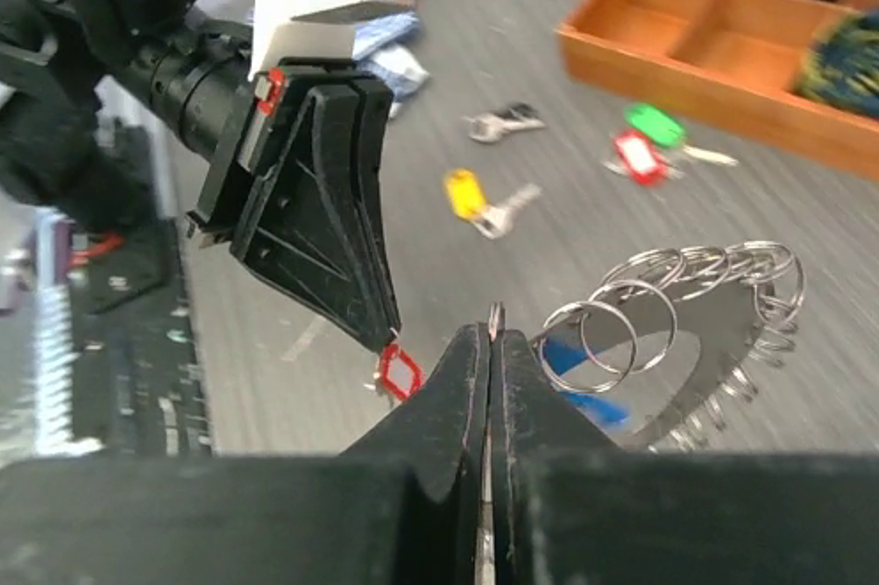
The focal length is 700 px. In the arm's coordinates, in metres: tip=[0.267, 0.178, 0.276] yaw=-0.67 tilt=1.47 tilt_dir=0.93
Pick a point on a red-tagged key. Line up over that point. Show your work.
Red-tagged key: at (638, 155)
Going straight down, the gripper lands at: (602, 569)
Offset right in the image ≈ 0.048 m
Offset up in the image ≈ 0.270 m
Image right, in the arm's axes = (cos(yaw), sin(yaw)) = (cos(-0.67), sin(-0.67)) = (0.784, -0.621)
Image up, in the arm's axes = (-sin(yaw), cos(yaw)) = (0.621, 0.784)
Move = offset right × image right + offset up × image up = 0.048 × (0.784, -0.621) + 0.270 × (0.621, 0.784) = (0.205, 0.182) m
New position = tip + move = (0.267, 0.178) + (0.205, 0.182) = (0.472, 0.360) m
Distance to move = √(0.205² + 0.182²) = 0.274 m
Lined up before moving (within 0.02 m)? 0.274 ≥ 0.02, so no
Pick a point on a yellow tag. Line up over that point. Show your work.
Yellow tag: at (465, 194)
Going straight down, the gripper lands at: (602, 569)
Offset right in the image ≈ -0.082 m
Offset up in the image ≈ 0.261 m
Image right, in the arm's axes = (cos(yaw), sin(yaw)) = (cos(-0.67), sin(-0.67)) = (0.784, -0.621)
Image up, in the arm's axes = (-sin(yaw), cos(yaw)) = (0.621, 0.784)
Move = offset right × image right + offset up × image up = -0.082 × (0.784, -0.621) + 0.261 × (0.621, 0.784) = (0.098, 0.256) m
New position = tip + move = (0.267, 0.178) + (0.098, 0.256) = (0.365, 0.434) m
Distance to move = √(0.098² + 0.256²) = 0.274 m
Lined up before moving (within 0.02 m)? 0.274 ≥ 0.02, so no
